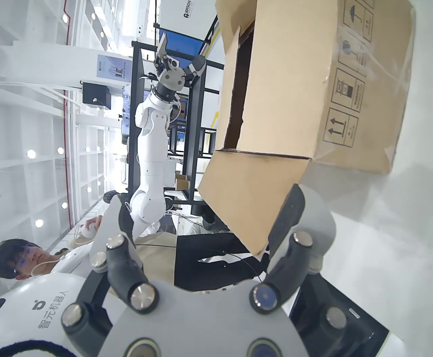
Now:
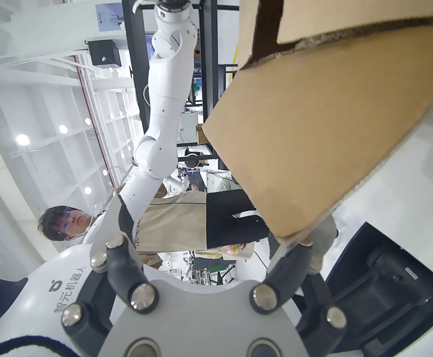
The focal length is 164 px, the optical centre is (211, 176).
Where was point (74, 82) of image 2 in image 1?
[57, 112]
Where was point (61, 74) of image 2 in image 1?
[46, 102]
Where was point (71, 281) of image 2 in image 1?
[54, 302]
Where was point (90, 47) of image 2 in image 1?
[83, 87]
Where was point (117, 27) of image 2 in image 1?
[114, 77]
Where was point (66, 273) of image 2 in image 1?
[48, 295]
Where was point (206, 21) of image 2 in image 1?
[194, 97]
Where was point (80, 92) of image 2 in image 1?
[60, 122]
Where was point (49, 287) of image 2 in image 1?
[32, 306]
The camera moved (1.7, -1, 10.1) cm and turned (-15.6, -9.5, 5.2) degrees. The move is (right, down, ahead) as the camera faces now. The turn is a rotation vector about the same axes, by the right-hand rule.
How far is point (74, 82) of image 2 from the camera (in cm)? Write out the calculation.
Same point in image 1: (57, 112)
Lens distortion: too large to triangulate
Estimated depth ≈ 382.2 cm
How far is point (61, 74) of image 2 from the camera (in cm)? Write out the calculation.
Same point in image 1: (46, 102)
Lens distortion: too large to triangulate
Estimated depth ≈ 346.4 cm
